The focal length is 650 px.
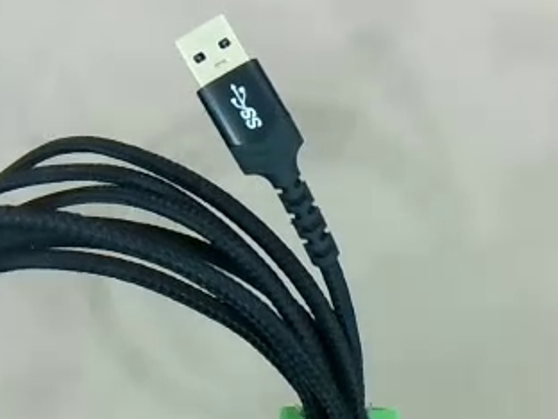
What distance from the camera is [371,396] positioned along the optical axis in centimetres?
28.3

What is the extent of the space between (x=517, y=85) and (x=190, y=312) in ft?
0.540

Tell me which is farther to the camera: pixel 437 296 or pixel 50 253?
pixel 437 296

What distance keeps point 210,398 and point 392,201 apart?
0.118m

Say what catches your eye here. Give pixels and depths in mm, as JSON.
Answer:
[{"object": "USB plug", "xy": [229, 83], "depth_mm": 128}]

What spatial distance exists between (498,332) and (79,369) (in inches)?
7.45

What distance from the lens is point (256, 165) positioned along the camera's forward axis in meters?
0.130

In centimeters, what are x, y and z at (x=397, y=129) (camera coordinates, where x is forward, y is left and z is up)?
(25.2, -4.6, 3.2)

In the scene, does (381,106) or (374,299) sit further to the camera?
(374,299)

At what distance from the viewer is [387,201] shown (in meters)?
0.259

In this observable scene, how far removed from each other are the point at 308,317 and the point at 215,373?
151mm

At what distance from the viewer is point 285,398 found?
0.920 ft

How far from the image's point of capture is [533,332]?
27.7 cm

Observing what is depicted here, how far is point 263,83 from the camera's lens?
0.128 meters

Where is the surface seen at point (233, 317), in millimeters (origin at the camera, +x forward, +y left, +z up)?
(134, 10, -22)

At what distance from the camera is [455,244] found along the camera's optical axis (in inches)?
10.43

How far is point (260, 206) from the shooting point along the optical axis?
0.848ft
